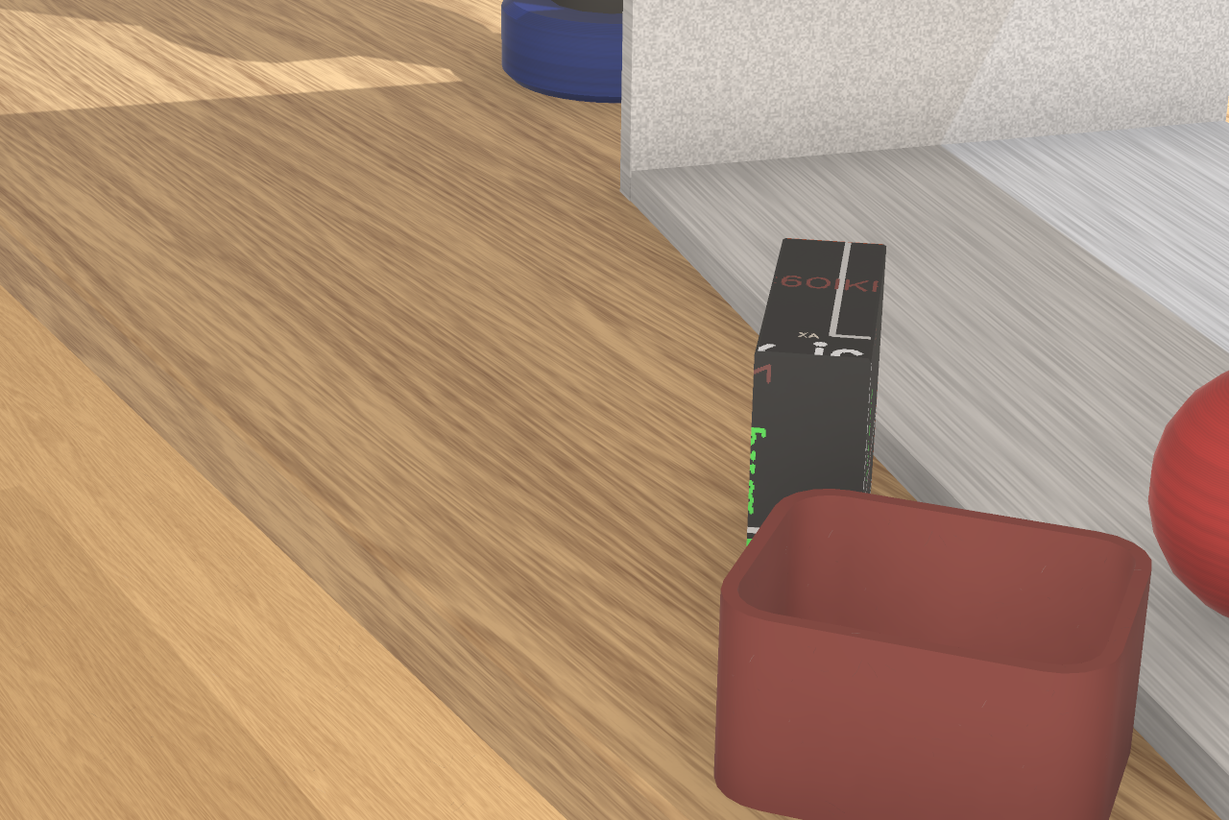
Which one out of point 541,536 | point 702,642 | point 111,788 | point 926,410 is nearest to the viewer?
point 702,642

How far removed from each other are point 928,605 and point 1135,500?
0.356 ft

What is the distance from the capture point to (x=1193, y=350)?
2.571 ft

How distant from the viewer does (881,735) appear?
0.54 meters

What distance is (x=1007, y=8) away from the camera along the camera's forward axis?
0.96 metres

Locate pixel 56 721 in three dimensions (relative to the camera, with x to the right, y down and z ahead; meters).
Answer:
(-0.543, 0.303, 2.395)

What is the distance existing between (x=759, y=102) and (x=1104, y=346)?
0.21m

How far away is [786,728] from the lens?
54.9 centimetres

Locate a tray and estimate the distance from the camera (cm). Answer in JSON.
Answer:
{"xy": [921, 700], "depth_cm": 53.4}

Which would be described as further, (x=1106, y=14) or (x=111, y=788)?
(x=111, y=788)

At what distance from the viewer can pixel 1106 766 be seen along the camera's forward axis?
0.54 meters

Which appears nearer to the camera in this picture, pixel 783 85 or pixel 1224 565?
pixel 1224 565

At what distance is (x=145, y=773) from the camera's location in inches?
91.04

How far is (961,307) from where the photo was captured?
2.674 feet

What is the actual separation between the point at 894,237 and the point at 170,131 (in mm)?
321

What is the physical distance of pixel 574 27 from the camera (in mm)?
1051

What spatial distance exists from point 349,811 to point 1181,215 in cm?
149.5

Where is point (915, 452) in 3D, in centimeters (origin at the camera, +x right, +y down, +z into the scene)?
(8.7, 1.2, 71.0)
